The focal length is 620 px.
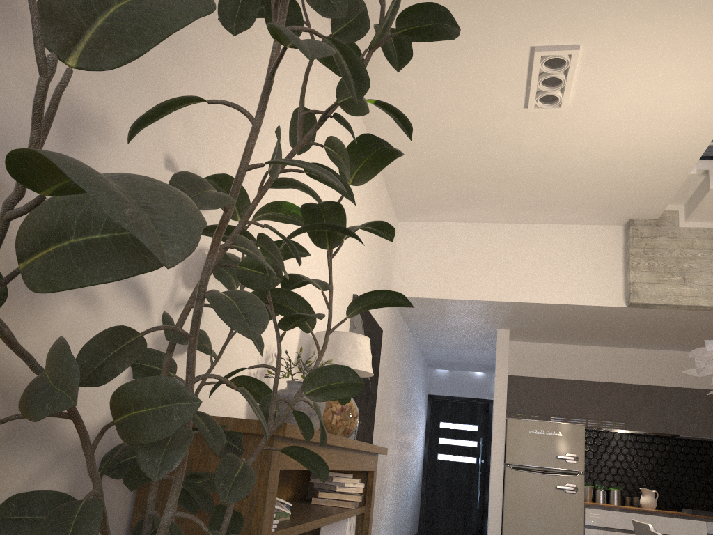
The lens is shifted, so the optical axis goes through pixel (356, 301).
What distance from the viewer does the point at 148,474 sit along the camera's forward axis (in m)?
0.92

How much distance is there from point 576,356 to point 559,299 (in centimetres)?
193

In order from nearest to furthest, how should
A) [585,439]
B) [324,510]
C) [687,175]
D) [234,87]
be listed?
1. [234,87]
2. [324,510]
3. [687,175]
4. [585,439]

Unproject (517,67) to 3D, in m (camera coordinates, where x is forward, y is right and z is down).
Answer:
(3.85, 1.01, -1.46)

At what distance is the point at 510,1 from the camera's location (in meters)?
3.32

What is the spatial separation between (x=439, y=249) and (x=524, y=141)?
1.82m

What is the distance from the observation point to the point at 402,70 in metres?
4.00

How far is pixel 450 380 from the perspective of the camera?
10.5 m

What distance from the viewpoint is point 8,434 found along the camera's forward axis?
134 cm

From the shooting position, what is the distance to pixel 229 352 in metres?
2.46

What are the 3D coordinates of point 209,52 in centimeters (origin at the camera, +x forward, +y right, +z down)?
(218, -52, -88)

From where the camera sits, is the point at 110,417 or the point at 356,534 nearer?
the point at 110,417

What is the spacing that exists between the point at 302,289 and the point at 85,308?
1.83 metres

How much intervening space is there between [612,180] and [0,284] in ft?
17.1

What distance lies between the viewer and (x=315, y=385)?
1.60 metres

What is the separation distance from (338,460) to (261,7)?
174 centimetres

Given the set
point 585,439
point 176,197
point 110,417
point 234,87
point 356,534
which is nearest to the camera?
point 176,197

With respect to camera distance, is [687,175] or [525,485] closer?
[687,175]

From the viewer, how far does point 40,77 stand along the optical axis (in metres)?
0.55

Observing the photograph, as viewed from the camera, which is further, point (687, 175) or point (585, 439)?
point (585, 439)

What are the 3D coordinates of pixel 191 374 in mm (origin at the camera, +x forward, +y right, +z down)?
(1064, -284, 126)

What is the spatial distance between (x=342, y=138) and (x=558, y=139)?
1699 millimetres

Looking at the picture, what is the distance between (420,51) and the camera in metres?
3.80
